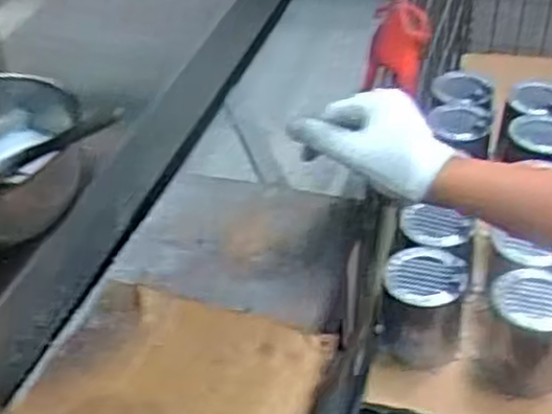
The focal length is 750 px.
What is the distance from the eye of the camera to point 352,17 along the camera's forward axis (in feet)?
3.54

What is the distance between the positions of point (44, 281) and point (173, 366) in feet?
0.49

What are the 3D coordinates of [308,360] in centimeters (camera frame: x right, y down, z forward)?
(2.4, 11.4, 56.2)

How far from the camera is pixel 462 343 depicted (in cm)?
86.3

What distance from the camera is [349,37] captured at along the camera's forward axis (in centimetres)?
107.3

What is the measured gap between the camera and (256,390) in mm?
552

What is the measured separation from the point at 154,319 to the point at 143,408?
0.293 ft

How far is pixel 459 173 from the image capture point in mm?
573

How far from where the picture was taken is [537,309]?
763 millimetres

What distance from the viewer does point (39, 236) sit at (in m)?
0.62

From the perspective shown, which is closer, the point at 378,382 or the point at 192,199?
the point at 192,199

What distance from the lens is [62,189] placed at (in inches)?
23.60

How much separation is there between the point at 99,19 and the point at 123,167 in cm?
23.4

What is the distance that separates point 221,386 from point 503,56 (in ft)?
3.47

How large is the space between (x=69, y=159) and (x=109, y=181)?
178 mm

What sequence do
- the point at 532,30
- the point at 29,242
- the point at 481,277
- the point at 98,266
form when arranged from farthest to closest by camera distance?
the point at 532,30 > the point at 481,277 > the point at 98,266 > the point at 29,242

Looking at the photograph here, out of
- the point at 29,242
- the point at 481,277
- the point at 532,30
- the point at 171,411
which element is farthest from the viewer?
the point at 532,30

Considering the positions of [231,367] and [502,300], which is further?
[502,300]

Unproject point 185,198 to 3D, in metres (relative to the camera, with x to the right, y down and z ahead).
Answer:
(-0.088, -0.009, 0.726)

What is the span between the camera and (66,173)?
593 millimetres

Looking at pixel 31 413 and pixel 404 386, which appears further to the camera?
pixel 404 386

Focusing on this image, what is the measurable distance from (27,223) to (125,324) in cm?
11.4

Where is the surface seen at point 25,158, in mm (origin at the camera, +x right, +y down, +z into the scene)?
(-209, -41, 621)
